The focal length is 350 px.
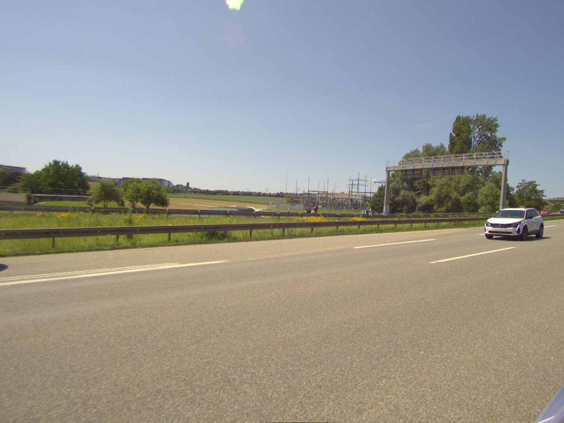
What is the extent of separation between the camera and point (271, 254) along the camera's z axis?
1155 cm

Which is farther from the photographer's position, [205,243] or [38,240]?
[205,243]

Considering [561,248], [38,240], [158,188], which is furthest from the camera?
[158,188]

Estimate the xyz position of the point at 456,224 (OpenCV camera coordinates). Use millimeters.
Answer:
(14843, 1050, 29019)

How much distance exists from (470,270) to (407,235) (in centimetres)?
1116

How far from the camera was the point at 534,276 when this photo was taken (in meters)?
7.60

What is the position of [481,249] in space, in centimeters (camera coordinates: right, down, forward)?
(748, 137, 1281)

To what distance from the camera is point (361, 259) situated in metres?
10.1

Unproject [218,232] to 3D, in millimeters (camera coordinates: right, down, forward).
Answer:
(-2889, 916, 16181)

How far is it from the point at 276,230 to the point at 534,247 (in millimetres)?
13223

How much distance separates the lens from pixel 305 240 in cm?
1629

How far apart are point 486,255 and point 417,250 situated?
7.26ft

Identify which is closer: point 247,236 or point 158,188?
point 247,236

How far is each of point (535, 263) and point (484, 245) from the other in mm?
5006

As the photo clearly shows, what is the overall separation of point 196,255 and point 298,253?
3311 millimetres

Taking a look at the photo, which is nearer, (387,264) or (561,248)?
(387,264)

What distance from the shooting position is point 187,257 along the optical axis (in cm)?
1079

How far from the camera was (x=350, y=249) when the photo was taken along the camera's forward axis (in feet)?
42.6

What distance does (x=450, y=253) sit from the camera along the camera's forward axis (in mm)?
11497

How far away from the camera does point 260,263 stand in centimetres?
975

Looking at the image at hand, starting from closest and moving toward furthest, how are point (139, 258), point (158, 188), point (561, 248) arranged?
point (139, 258), point (561, 248), point (158, 188)

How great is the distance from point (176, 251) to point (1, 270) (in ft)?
15.4

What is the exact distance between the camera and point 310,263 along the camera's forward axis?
9.57m
